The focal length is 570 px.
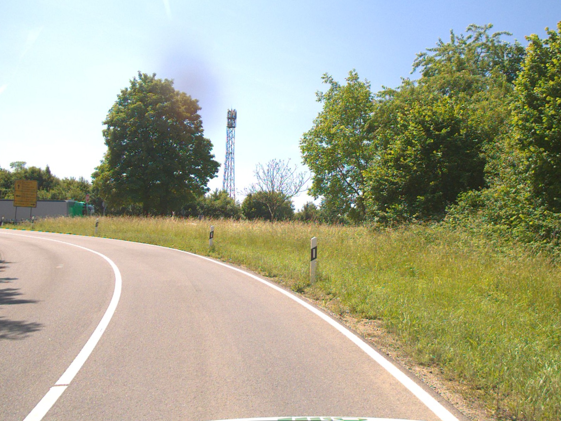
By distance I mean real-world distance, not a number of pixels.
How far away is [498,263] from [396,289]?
200 centimetres

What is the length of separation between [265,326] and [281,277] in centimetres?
571

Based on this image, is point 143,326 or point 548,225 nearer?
point 143,326

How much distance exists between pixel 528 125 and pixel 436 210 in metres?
8.51

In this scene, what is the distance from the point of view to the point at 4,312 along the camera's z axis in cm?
856

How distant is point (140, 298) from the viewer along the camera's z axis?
9926mm

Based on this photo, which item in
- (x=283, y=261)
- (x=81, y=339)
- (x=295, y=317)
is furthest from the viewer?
(x=283, y=261)

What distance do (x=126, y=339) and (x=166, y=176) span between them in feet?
161

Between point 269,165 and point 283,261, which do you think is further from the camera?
point 269,165

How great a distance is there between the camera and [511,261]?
32.7 ft

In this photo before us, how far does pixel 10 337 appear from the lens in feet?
22.5

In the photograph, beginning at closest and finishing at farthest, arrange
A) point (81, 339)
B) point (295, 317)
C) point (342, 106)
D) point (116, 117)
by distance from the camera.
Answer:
1. point (81, 339)
2. point (295, 317)
3. point (342, 106)
4. point (116, 117)

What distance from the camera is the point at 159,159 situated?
53.8m

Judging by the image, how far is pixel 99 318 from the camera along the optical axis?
8.15 m

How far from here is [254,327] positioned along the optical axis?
747cm

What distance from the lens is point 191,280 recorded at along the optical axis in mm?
12441

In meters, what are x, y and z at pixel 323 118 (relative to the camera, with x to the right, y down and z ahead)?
(2.42, -4.89, 31.55)

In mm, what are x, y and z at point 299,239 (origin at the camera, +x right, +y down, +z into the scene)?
(728, 1041, 21380)

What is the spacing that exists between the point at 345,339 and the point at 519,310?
3055 mm

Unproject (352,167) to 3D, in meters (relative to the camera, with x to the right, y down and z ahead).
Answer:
(3.85, -2.17, 30.24)

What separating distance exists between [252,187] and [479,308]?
95.1 ft

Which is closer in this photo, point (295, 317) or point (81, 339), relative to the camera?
point (81, 339)

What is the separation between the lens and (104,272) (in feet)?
45.9
